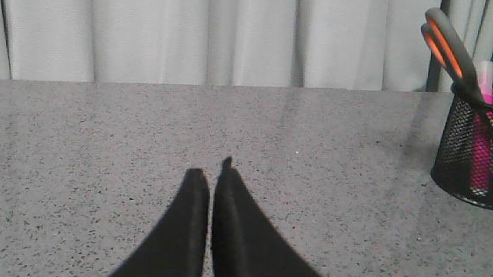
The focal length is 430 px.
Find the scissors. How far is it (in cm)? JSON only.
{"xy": [447, 47], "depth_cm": 38.0}
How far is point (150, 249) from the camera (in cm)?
7.5
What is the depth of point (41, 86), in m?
0.56
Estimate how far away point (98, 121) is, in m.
0.48
